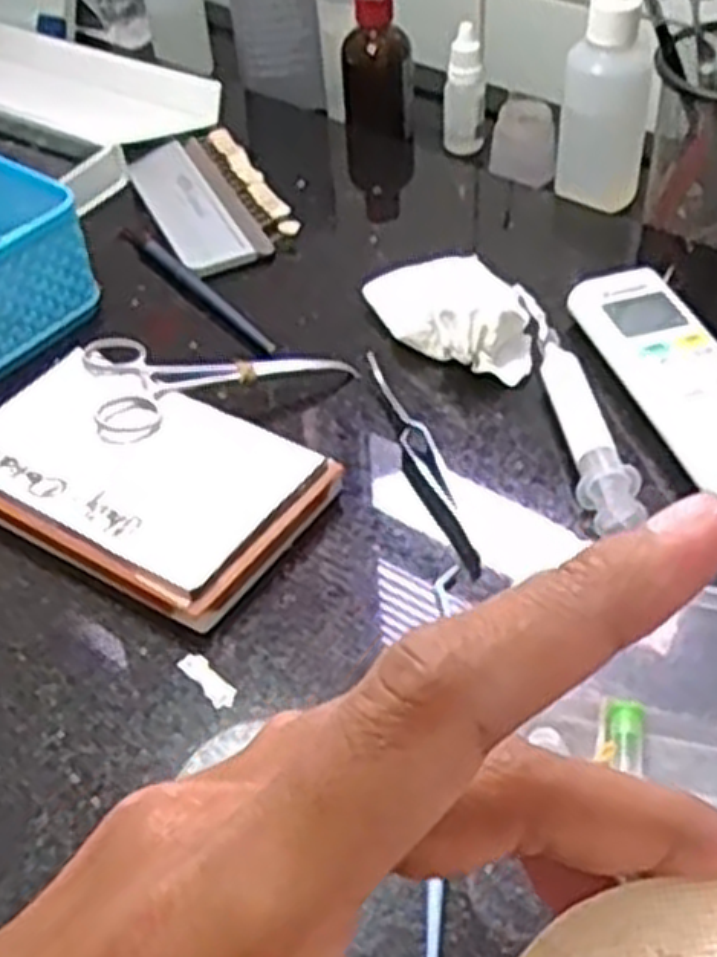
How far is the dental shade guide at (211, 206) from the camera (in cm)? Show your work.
Opposite edges: (158, 146), (238, 268)
Actual span ≈ 8.3 cm
Apparent span = √((238 − 158)² + (268 − 146)²) = 146 px
Focal length ≈ 1130 px
Distance = focal length × actual span ÷ apparent span = 1130 × 8.3 ÷ 146 = 64.2 cm
